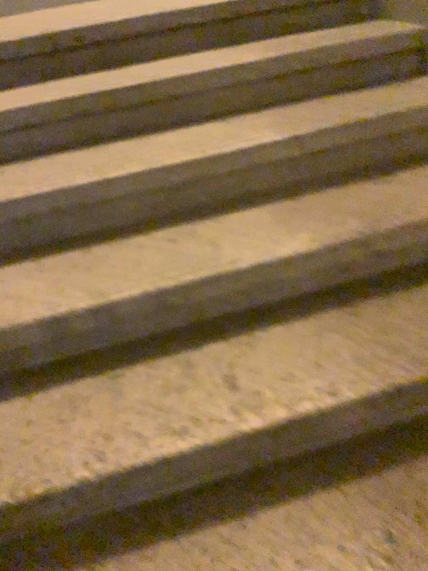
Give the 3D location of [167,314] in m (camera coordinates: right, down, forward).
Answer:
(-0.11, 0.08, 1.14)

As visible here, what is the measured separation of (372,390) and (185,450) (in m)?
0.39

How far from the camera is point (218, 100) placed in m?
1.59

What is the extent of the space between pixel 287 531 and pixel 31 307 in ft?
2.28

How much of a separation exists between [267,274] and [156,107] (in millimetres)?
743

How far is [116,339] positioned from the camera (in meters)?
1.16

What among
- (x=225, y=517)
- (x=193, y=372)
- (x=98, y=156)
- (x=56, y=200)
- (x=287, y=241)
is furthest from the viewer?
(x=98, y=156)

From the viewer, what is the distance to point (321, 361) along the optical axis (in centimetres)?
103

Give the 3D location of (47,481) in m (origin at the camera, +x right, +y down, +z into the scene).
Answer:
(-0.30, 0.36, 0.87)

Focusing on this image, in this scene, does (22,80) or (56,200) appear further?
(22,80)

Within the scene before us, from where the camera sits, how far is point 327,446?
39.1 inches

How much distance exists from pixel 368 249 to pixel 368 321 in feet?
0.69

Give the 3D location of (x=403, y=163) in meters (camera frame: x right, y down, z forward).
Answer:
(0.57, -0.35, 1.45)

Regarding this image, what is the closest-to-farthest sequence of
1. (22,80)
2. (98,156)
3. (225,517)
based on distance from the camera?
(225,517) → (98,156) → (22,80)

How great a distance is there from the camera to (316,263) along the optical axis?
120cm

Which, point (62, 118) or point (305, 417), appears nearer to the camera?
point (305, 417)

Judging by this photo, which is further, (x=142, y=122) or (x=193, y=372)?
(x=142, y=122)

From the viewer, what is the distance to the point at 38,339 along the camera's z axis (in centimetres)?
111

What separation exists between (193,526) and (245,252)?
0.59 meters

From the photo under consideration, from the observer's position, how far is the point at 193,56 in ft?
5.46

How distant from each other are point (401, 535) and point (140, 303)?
673 mm

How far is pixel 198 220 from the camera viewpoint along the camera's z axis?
4.35 ft

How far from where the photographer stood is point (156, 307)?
109cm
